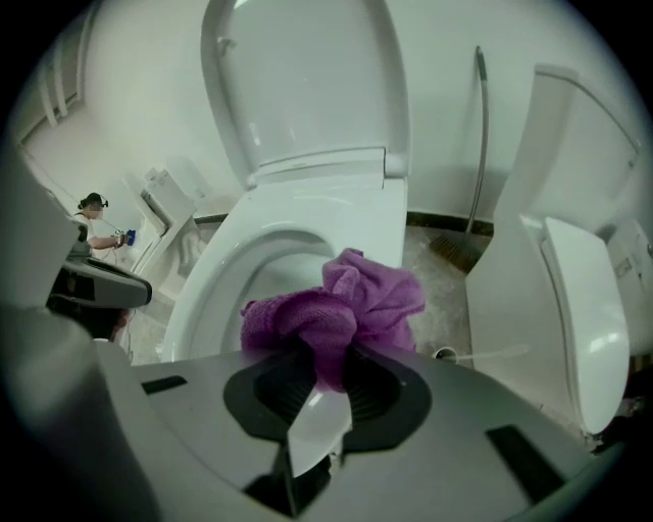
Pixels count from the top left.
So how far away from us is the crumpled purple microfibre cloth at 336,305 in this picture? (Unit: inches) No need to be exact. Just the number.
3
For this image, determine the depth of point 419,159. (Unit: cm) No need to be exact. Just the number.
49
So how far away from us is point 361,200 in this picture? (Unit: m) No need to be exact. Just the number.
0.24
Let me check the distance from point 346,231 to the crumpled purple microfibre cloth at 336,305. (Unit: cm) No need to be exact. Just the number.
15
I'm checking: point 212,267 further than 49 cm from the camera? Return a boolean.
False
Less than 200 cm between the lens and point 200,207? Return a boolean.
True
